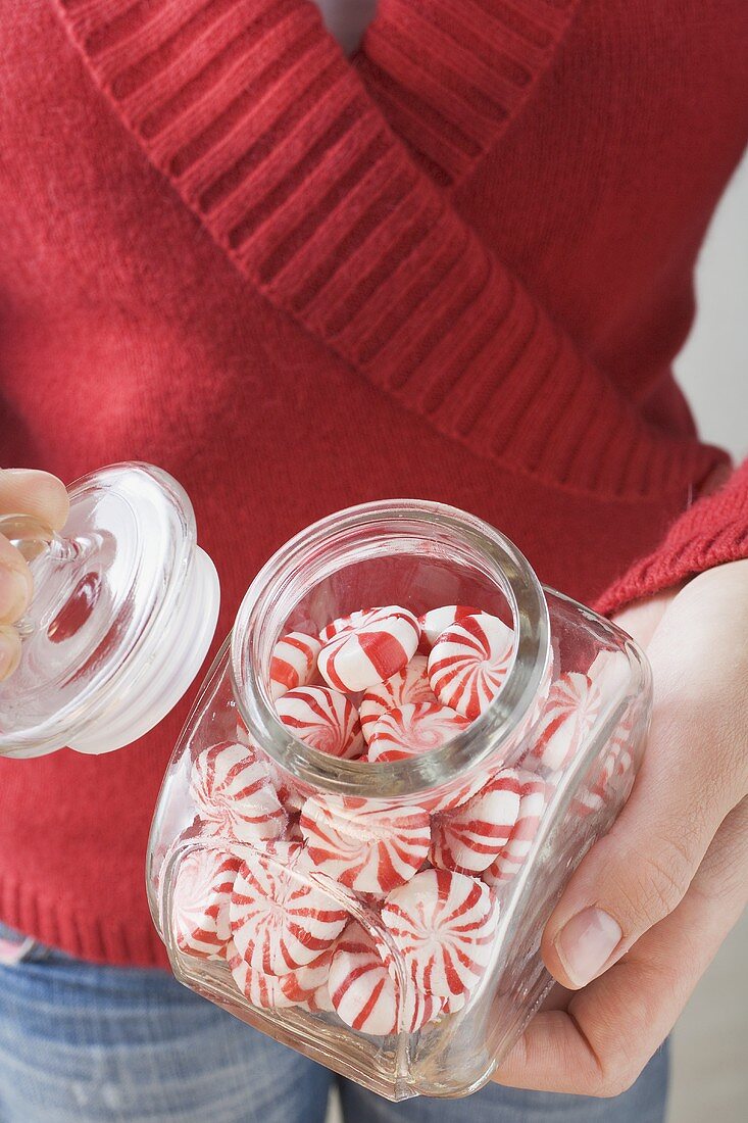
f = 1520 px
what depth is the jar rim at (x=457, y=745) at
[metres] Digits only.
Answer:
0.295
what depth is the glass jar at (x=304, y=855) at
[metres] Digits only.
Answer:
0.312
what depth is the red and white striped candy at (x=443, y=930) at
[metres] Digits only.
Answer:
0.307
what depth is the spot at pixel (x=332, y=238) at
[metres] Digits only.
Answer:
0.419
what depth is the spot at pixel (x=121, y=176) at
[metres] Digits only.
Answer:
0.415
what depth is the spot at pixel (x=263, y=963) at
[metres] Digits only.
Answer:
0.318
